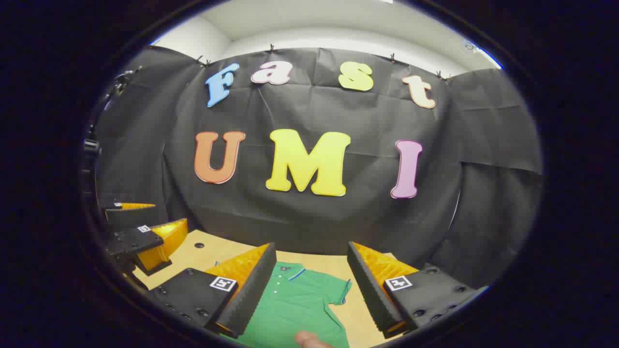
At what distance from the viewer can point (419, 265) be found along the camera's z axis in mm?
664

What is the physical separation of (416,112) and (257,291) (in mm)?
1008

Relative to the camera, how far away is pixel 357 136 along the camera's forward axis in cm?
67.0

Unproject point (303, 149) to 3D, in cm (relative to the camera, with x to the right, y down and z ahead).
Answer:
(-2.7, -14.5, 67.6)

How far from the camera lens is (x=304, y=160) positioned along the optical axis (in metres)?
0.674

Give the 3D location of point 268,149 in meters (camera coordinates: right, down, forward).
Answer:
(-0.191, -0.150, 0.680)

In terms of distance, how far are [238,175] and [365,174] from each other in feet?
1.905

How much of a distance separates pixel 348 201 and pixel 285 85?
0.736 meters

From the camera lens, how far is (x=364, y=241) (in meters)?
0.684

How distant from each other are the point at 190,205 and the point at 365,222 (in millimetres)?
931

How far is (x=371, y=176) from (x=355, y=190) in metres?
0.102

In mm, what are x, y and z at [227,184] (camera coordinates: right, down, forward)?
(-397, 35, 672)

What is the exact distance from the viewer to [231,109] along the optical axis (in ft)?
2.160

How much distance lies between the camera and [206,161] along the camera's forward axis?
0.659m

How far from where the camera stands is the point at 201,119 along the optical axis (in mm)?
649

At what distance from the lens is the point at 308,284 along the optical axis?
45.5 cm

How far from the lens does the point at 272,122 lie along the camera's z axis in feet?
2.214

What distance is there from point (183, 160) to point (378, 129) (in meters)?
1.051
